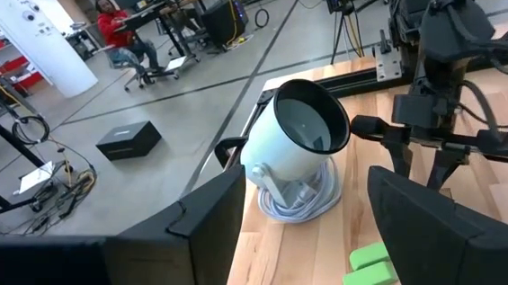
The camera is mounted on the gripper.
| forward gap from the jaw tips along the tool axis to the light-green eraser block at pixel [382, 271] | 15.6 cm. |
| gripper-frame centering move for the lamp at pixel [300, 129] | 2.0 cm right and 10.5 cm down. |
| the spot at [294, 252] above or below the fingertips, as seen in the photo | Below. |
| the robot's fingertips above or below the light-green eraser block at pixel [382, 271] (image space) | Above. |
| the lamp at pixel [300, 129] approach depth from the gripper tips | 33.1 cm. |
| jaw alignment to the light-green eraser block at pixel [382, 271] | 10.5 cm right and 21.2 cm down. |
